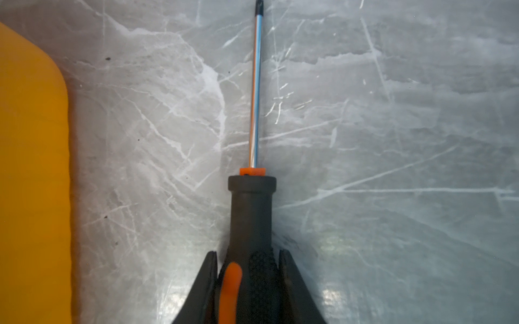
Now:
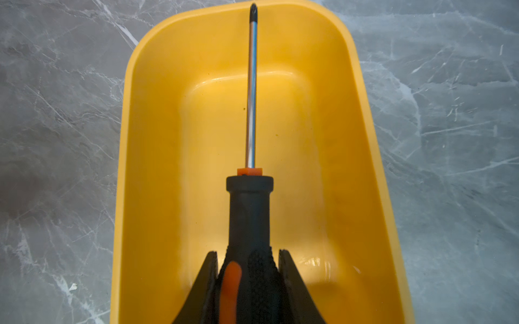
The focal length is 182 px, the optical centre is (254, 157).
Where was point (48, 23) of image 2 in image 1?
out of view
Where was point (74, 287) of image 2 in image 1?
out of view
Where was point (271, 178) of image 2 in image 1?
moved
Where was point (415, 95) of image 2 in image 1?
[223, 83]
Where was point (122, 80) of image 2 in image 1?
out of view
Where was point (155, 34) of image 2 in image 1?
out of view
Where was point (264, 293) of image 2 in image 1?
on the gripper
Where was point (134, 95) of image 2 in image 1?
out of view
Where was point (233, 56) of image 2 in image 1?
out of view
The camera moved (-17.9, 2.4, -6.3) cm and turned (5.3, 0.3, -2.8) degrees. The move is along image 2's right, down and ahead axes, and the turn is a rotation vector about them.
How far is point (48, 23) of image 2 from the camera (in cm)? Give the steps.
In image 1: out of view, so can't triangulate
Depth: about 23.6 cm
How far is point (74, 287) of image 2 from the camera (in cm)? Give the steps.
In image 1: out of view, so can't triangulate
Depth: about 17.2 cm
